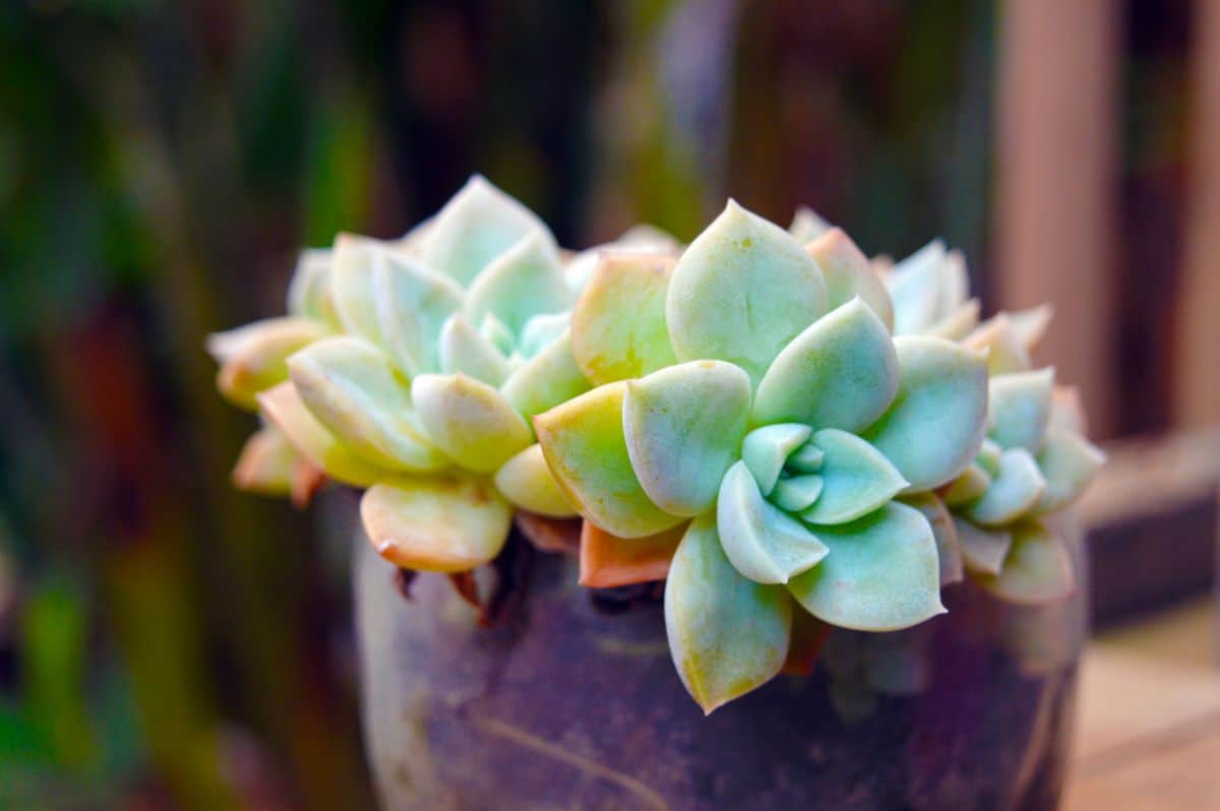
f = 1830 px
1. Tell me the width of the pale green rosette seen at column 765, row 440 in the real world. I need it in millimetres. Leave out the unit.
68
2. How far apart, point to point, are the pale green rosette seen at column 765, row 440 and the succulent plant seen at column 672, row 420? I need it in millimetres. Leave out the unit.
18
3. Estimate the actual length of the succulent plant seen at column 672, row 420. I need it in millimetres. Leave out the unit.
149
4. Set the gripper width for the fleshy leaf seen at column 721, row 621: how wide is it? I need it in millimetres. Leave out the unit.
20
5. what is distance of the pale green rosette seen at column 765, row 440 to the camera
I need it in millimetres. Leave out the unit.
291
